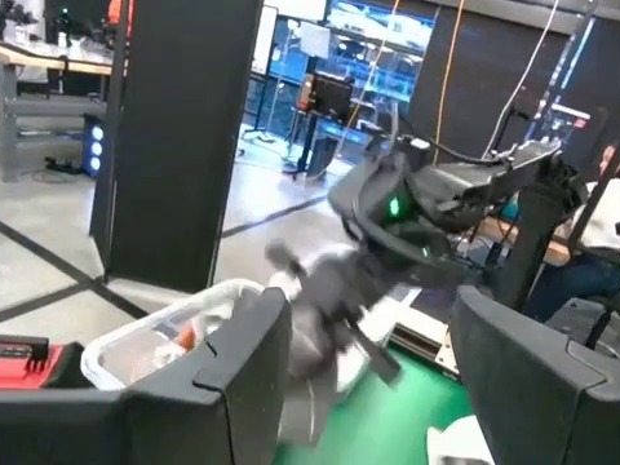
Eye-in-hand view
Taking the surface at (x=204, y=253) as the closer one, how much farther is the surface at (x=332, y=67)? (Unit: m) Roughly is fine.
by 2.5 m
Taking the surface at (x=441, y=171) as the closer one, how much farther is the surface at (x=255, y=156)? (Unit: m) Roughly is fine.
by 4.1 m
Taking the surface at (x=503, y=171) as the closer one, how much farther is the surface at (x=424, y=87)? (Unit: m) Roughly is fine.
by 3.6 m
